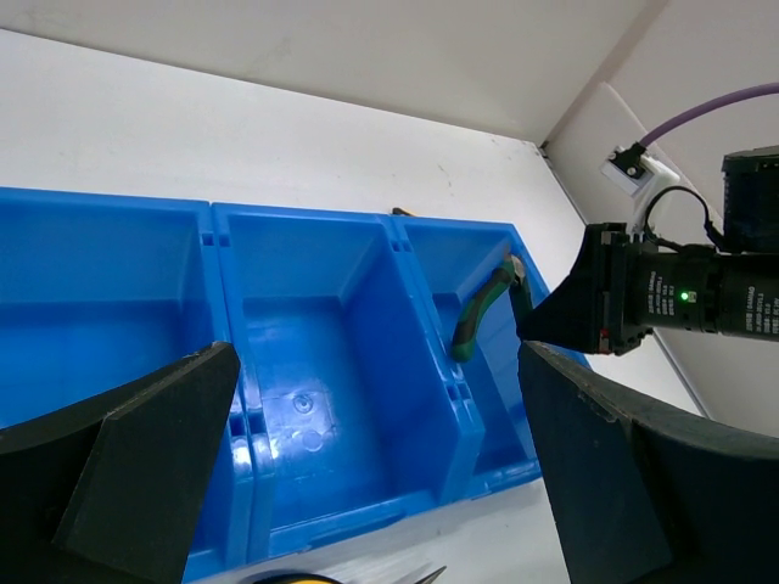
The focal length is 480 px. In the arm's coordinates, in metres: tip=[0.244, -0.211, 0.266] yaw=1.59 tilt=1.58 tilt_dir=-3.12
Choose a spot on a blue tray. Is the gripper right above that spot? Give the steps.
Blue tray: at (366, 434)
Spot straight below the gripper: (264, 493)
Offset right in the image ≈ 0.097 m
Offset up in the image ≈ 0.090 m
Image right, in the arm's axes = (cos(yaw), sin(yaw)) = (cos(1.59), sin(1.59)) = (-0.019, 1.000)
Image up, in the arm's axes = (-sin(yaw), cos(yaw)) = (-1.000, -0.019)
Move = offset right × image right + offset up × image up = 0.097 × (-0.019, 1.000) + 0.090 × (-1.000, -0.019) = (-0.092, 0.095) m
Target = tip + move = (0.244, -0.211) + (-0.092, 0.095) = (0.152, -0.116) m
Length of the move = √((-0.092)² + 0.095²) = 0.132 m
Lined up (within 0.02 m)? 0.132 ≥ 0.02, so no
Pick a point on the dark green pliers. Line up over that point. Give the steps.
Dark green pliers: at (506, 276)
Spot straight below the gripper: (264, 493)
Offset right in the image ≈ 0.165 m
Offset up in the image ≈ 0.187 m
Image right, in the arm's axes = (cos(yaw), sin(yaw)) = (cos(1.59), sin(1.59)) = (-0.019, 1.000)
Image up, in the arm's axes = (-sin(yaw), cos(yaw)) = (-1.000, -0.019)
Move = offset right × image right + offset up × image up = 0.165 × (-0.019, 1.000) + 0.187 × (-1.000, -0.019) = (-0.190, 0.161) m
Target = tip + move = (0.244, -0.211) + (-0.190, 0.161) = (0.054, -0.050) m
Length of the move = √((-0.190)² + 0.161²) = 0.249 m
Lined up before the move (within 0.02 m)? 0.249 ≥ 0.02, so no
